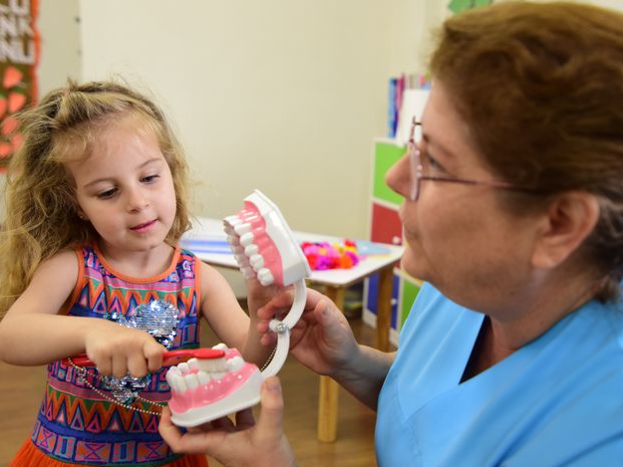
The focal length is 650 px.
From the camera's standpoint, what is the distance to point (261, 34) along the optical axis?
3.50 m

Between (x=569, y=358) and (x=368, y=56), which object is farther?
(x=368, y=56)

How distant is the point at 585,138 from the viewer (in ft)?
2.08

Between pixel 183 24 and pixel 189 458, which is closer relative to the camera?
pixel 189 458

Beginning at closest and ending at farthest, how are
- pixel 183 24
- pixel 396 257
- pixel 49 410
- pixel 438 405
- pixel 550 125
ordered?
pixel 550 125, pixel 438 405, pixel 49 410, pixel 396 257, pixel 183 24

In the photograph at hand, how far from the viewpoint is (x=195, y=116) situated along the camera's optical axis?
3468 mm

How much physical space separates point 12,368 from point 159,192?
2123 mm

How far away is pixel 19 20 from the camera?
4.80m

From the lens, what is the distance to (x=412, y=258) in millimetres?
831

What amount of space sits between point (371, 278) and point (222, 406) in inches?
107

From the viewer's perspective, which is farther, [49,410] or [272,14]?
[272,14]

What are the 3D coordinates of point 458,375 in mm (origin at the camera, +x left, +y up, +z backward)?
(-207, -202, -909)

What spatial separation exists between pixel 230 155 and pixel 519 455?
3.02 m

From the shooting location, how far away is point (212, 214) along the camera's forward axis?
142 inches

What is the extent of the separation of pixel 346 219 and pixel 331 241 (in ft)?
3.70

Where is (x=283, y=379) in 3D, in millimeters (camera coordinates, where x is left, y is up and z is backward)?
(120, -632, -2801)

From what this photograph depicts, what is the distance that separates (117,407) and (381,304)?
1728mm

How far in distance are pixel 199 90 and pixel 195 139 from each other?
262 millimetres

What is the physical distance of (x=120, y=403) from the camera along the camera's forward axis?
1110 millimetres

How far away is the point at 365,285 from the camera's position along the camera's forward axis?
142 inches

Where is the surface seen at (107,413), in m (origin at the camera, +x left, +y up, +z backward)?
(0.35, -0.31, -1.12)

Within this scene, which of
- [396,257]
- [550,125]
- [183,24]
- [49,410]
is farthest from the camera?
[183,24]

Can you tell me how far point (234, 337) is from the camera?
1.19 metres
